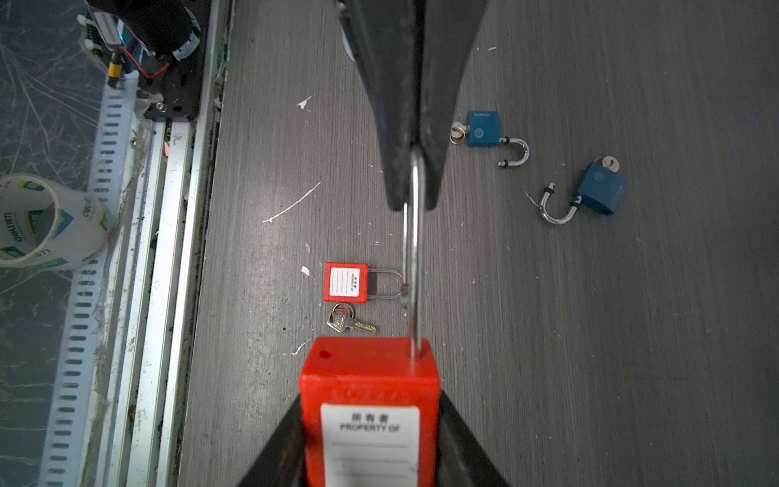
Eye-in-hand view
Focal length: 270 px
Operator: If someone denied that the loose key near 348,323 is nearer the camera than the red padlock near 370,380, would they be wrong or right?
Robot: right
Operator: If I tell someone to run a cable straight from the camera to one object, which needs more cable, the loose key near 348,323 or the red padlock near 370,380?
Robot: the loose key
